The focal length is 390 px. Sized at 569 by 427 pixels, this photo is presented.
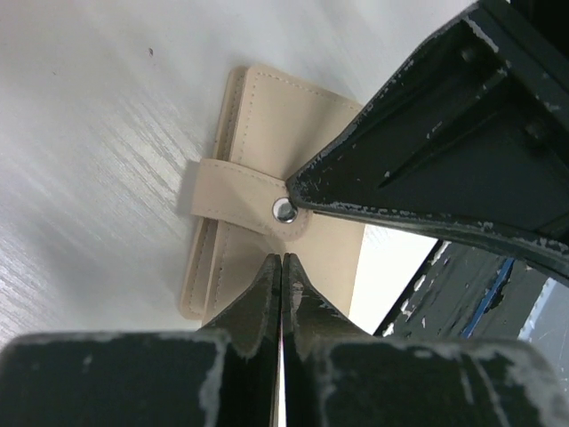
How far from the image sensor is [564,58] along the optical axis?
8.7 centimetres

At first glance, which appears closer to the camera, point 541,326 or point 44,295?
point 44,295

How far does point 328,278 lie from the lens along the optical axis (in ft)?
0.552

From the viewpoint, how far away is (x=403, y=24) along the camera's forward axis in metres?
0.205

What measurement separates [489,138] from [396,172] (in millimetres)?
26

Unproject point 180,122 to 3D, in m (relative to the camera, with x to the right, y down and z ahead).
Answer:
(-0.040, -0.035, 0.147)

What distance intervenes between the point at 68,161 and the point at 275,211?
7.3 cm

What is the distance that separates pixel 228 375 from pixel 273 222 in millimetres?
110

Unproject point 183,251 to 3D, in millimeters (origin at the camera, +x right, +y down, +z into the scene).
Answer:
(-40, 15, 151)

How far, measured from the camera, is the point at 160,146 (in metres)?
0.144

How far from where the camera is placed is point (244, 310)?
0.296 feet

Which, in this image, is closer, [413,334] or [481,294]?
[413,334]

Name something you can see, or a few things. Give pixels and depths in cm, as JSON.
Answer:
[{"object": "worktop", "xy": [28, 197], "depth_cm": 12.3}, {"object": "card holder", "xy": [281, 120], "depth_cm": 14.9}, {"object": "snap button", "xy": [284, 211], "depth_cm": 14.7}]

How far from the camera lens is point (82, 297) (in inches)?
5.24

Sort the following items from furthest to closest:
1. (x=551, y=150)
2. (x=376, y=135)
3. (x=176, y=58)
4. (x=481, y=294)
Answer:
(x=481, y=294), (x=176, y=58), (x=376, y=135), (x=551, y=150)

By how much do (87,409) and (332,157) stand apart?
114mm

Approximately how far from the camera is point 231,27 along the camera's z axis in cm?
15.5

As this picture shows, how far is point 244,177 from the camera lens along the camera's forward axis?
5.56 inches
